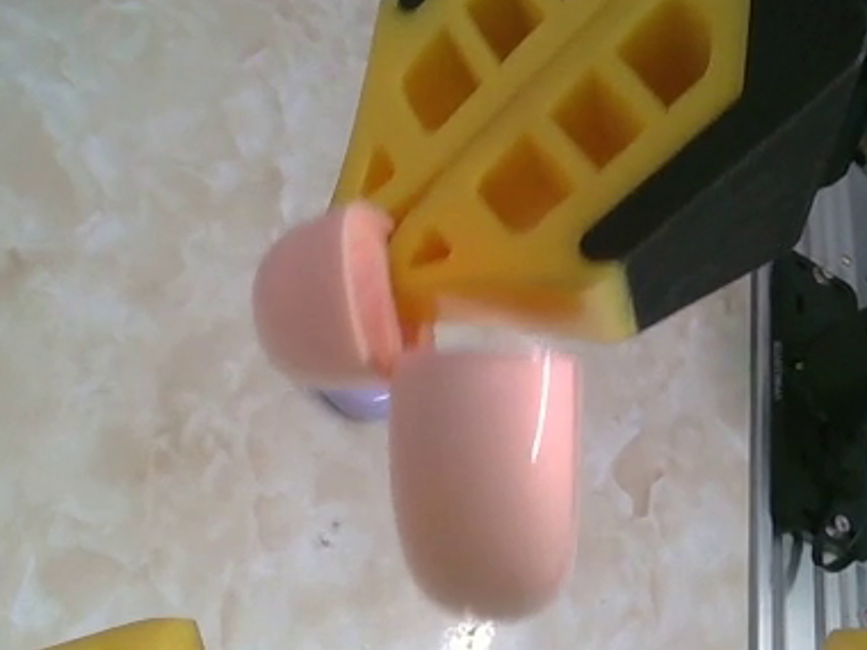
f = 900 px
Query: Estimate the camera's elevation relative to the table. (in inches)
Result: It's 12.8 inches up.
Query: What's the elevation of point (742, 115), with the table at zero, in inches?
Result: It's 10.9 inches up.
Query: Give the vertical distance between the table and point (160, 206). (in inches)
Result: It's 0.0 inches up.
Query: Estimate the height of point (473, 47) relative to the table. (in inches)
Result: Its height is 10.0 inches.
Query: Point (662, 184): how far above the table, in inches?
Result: It's 10.5 inches up.
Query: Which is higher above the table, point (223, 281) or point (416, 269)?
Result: Point (416, 269) is higher.
